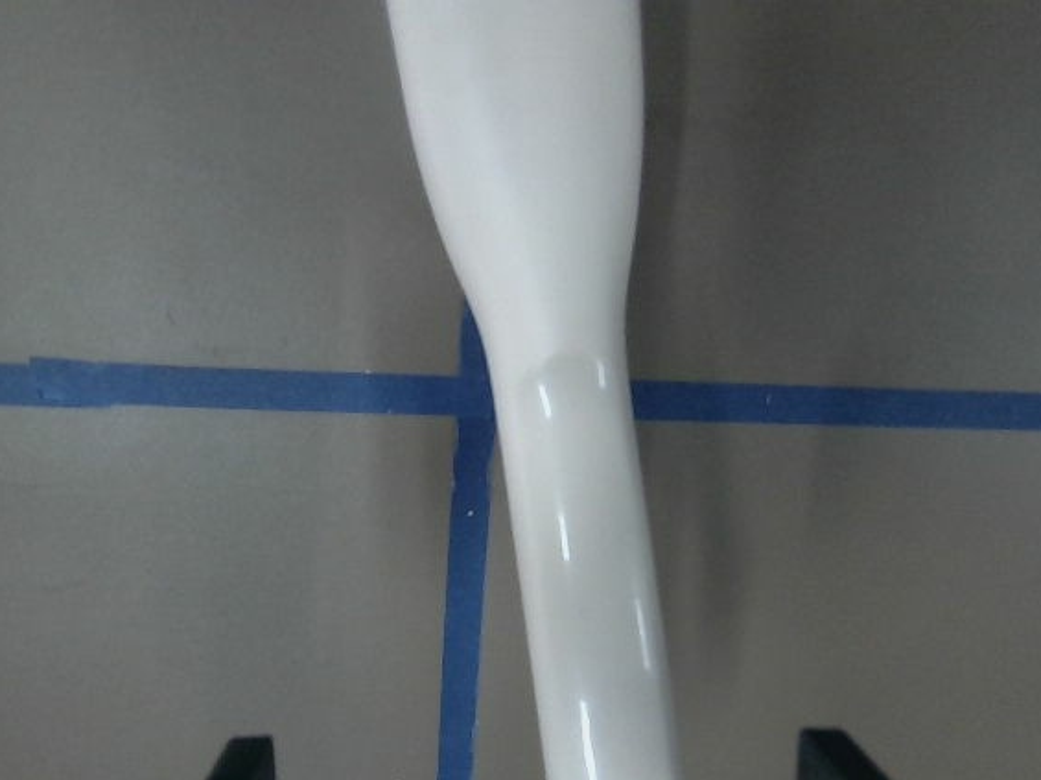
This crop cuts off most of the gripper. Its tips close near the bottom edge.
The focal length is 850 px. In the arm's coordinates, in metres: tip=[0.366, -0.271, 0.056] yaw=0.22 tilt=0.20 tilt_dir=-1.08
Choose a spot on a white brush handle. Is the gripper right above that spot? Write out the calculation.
White brush handle: pixel (524, 91)
Where the gripper would land: (533, 757)
Offset right in the image ~ -0.003 m
Offset up in the image ~ 0.116 m
Image right, in the arm's axes = (cos(yaw), sin(yaw)) = (cos(0.22), sin(0.22)) = (0.976, 0.218)
Image up, in the arm's axes = (-sin(yaw), cos(yaw)) = (-0.218, 0.976)
Move = offset right * image right + offset up * image up = -0.003 * (0.976, 0.218) + 0.116 * (-0.218, 0.976) = (-0.028, 0.113) m
New position = tip + move = (0.366, -0.271) + (-0.028, 0.113) = (0.338, -0.158) m
Length of the move = sqrt((-0.028)**2 + 0.113**2) = 0.116 m
Lined up (within 0.02 m)? 0.116 >= 0.02, so no
